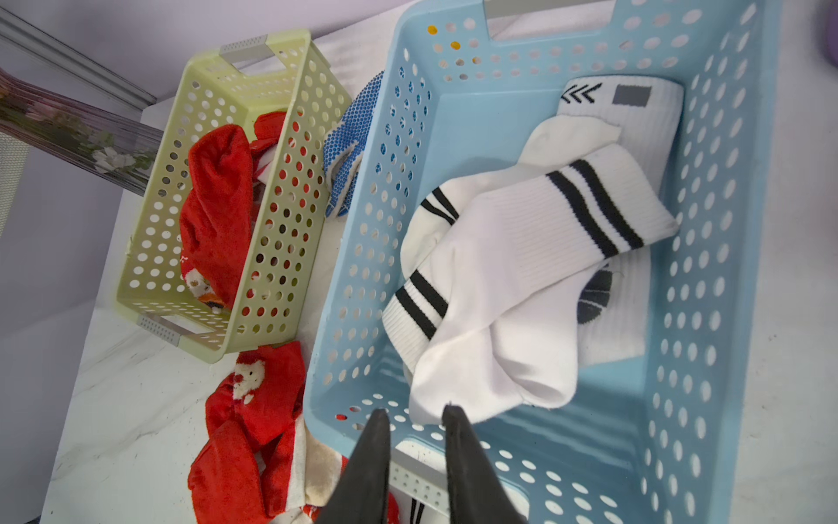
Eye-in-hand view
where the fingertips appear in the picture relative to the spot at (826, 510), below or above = above
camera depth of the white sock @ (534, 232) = 19.0 cm
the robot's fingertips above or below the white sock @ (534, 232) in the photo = below
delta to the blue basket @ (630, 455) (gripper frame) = right: 13.7 cm, down: 10.3 cm, forward: 5.3 cm
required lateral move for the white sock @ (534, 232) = right
